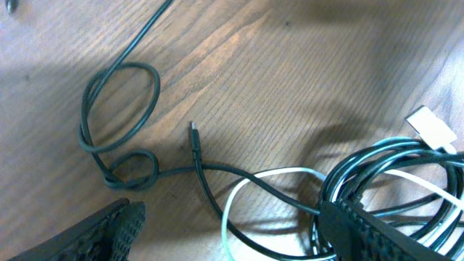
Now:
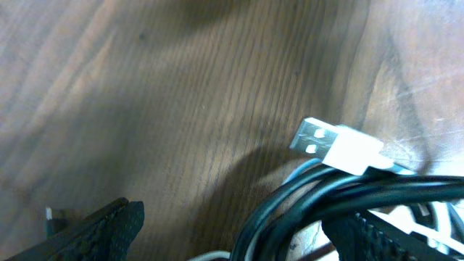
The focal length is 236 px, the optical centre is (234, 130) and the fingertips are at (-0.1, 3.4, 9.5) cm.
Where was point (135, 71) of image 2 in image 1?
[277, 44]
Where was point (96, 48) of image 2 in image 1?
[253, 18]
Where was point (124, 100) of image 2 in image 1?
[265, 60]
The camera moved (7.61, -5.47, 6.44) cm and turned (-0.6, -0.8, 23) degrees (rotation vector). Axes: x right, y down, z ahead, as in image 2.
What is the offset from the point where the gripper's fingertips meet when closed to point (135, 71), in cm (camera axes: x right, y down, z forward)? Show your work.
Match in image 1: (277, 44)
Lens distortion: small
Corrected for the turn = (277, 44) rotated by (0.6, 0.8, -23) degrees = (243, 30)
Shift in x = 243 − 135 = 108 px
Pixels from centre = 243 − 234 = 9 px
Depth = (focal length × move right − pixels from centre × move ahead) ÷ shift = (236 × 7.61 − 9 × 6.44) ÷ 108 = (1795.96 − 57.96) ÷ 108 = 1738 ÷ 108 = 16.1 cm
Right of the camera = (x − centre x) × depth ÷ focal length = (135 − 234) × 16.1 ÷ 236 = -6.8 cm
Down from the camera = (y − centre y) × depth ÷ focal length = (71 − 130) × 16.1 ÷ 236 = -4.0 cm
From the fingertips = (right, down, depth) − fingertips = (-6.8, -4.0, 16.1) − (-0.1, 3.4, 9.5) = (-6.7, -7.4, 6.6) cm
Between the fingers? no
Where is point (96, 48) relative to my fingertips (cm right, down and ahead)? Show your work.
Match in image 1: (253, 18)
Lens distortion: small
Corrected for the turn = (253, 18) rotated by (0.6, 0.8, -23) degrees = (210, 16)
Shift in x = 210 − 96 = 114 px
Pixels from centre = 210 − 234 = -24 px
Depth = (focal length × move right − pixels from centre × move ahead) ÷ shift = (236 × 7.61 − (-24) × 6.44) ÷ 114 = (1795.96 − (-154.56)) ÷ 114 = 1950.52 ÷ 114 = 17.1 cm
Right of the camera = (x − centre x) × depth ÷ focal length = (96 − 234) × 17.1 ÷ 236 = -10.0 cm
Down from the camera = (y − centre y) × depth ÷ focal length = (48 − 130) × 17.1 ÷ 236 = -5.9 cm
From the fingertips = (right, down, depth) − fingertips = (-10.0, -5.9, 17.1) − (-0.1, 3.4, 9.5) = (-9.9, -9.3, 7.6) cm
Between the fingers? no
